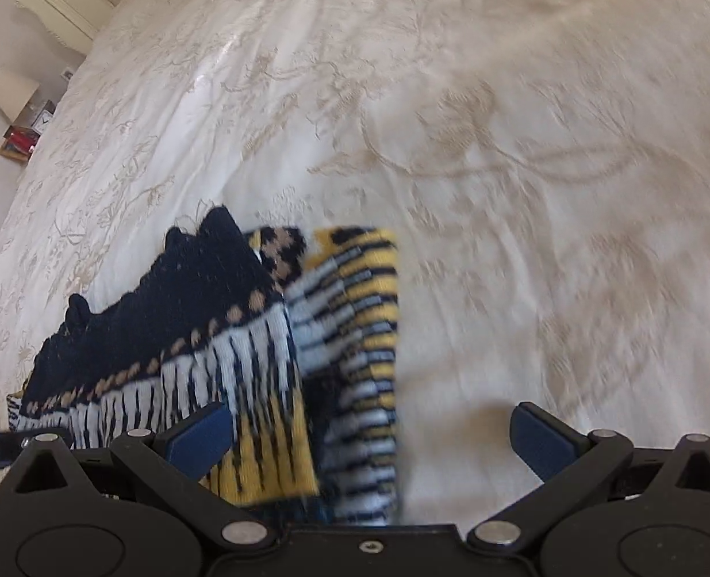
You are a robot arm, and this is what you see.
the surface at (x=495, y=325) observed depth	6 inches
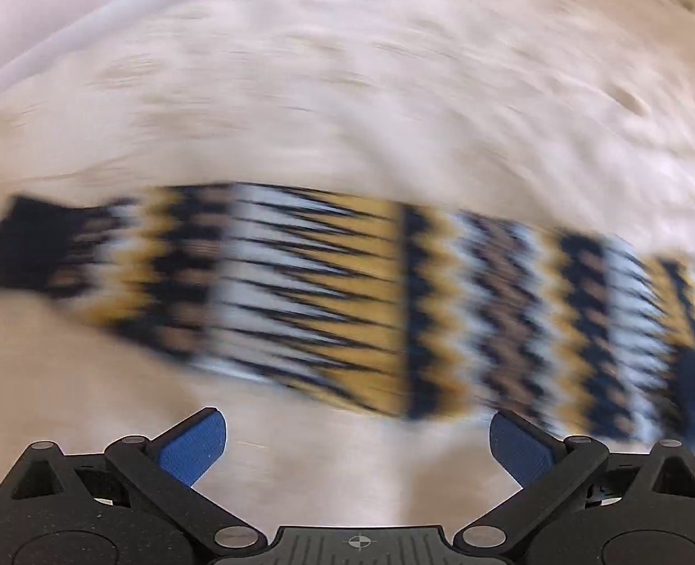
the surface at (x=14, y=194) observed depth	8 inches
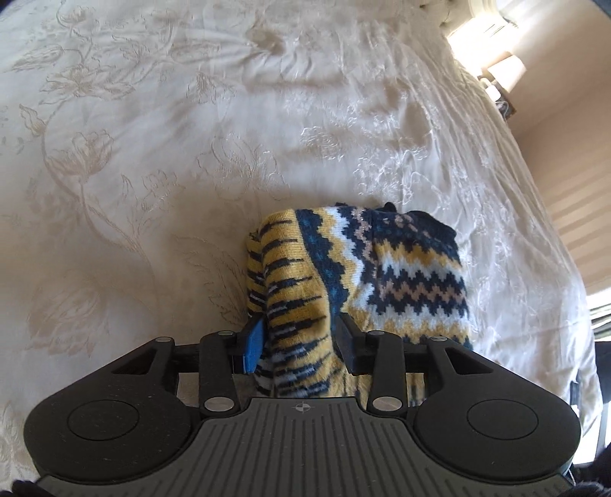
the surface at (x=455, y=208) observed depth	15 inches
